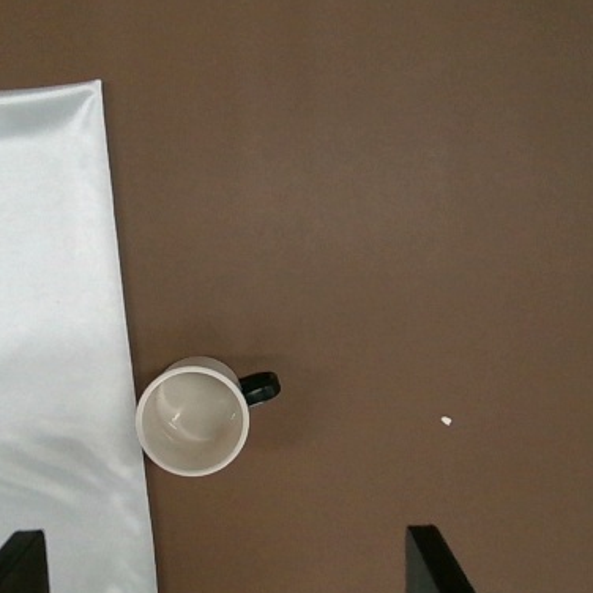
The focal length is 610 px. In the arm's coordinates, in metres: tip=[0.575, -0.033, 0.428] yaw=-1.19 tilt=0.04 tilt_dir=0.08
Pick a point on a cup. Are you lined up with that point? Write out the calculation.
Cup: pixel (193, 413)
Spot straight below the gripper: (248, 342)
Error right in the image ≈ -0.053 m
Error up in the image ≈ -0.067 m
Image right, in the arm's axes = (cos(yaw), sin(yaw)) = (cos(-1.19), sin(-1.19)) = (0.372, -0.928)
Image up, in the arm's axes = (-sin(yaw), cos(yaw)) = (0.928, 0.372)
Move = error right · image right + error up · image up = -0.053 · (0.372, -0.928) + (-0.067) · (0.928, 0.372) = (-0.082, 0.024) m
Target = tip + move = (0.575, -0.033) + (-0.082, 0.024) = (0.493, -0.009) m
Length of the move = √((-0.082)² + 0.024²) = 0.085 m
Lined up (within 0.02 m)? 0.085 ≥ 0.02, so no
